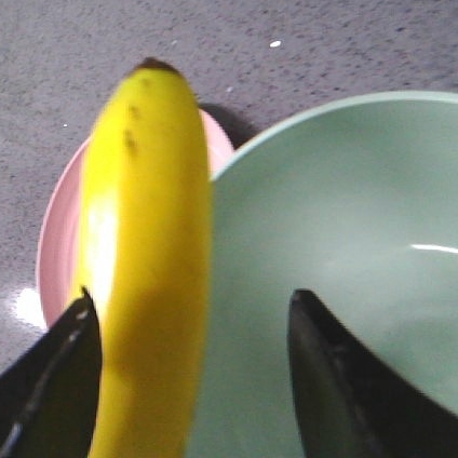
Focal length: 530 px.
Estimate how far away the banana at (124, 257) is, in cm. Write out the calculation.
Real size ≈ 3.0 cm
Opposite edges: (78, 256), (208, 261)
Size in pixels = √((208 - 78)² + (261 - 256)²) = 130 px
Distance from the camera = focal length × real size / size in pixels = 530 × 3.0 / 130 = 12.2 cm
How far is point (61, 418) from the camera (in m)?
0.082
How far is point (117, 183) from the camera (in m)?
0.118
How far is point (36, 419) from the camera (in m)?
0.072
